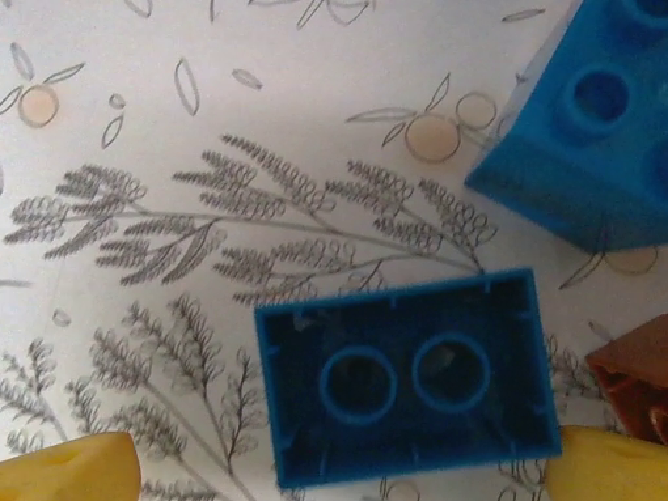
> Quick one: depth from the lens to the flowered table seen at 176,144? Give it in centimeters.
11.4 cm
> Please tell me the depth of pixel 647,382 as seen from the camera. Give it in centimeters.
8.9 cm
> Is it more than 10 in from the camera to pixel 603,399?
no
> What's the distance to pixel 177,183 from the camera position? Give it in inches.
4.5 in
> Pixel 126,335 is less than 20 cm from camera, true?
yes
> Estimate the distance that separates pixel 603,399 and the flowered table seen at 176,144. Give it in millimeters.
107 mm
